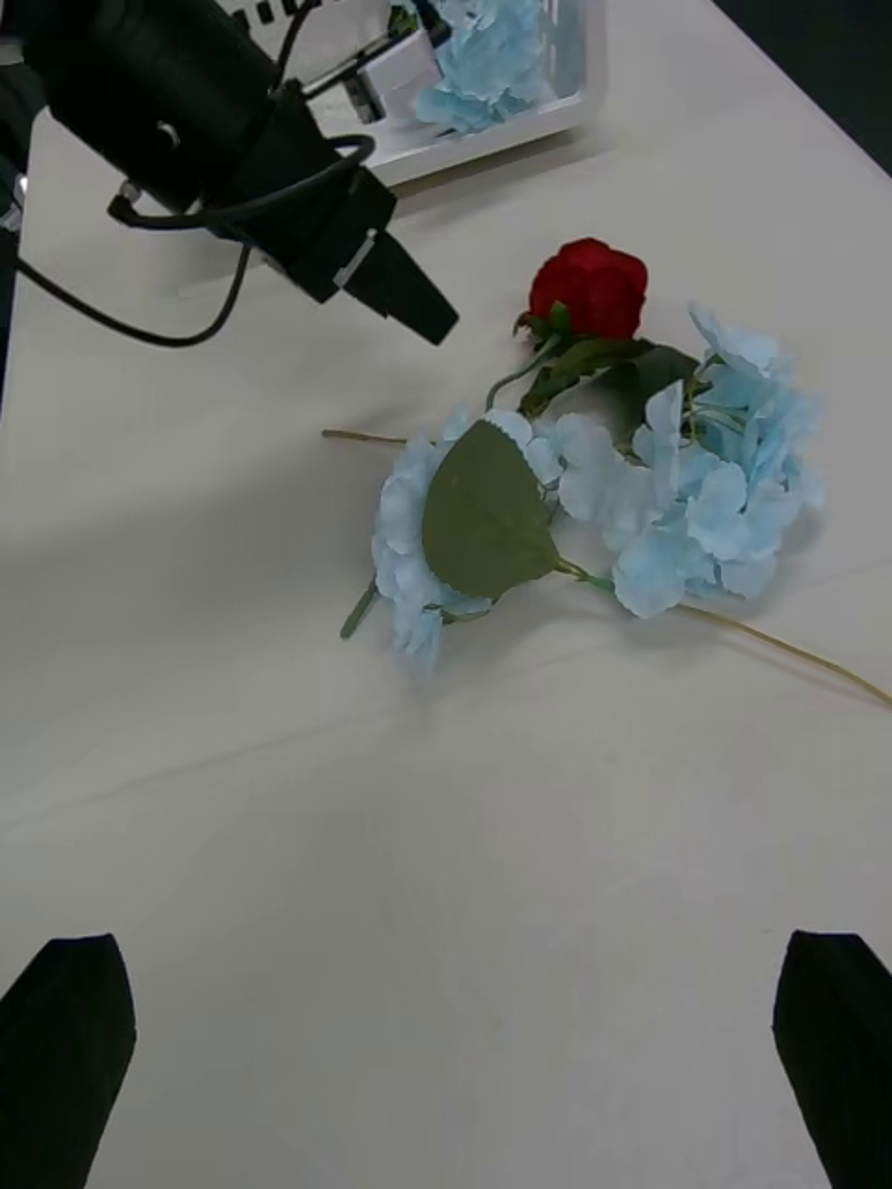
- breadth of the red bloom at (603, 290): 7.2 cm.
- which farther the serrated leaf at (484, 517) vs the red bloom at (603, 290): The red bloom.
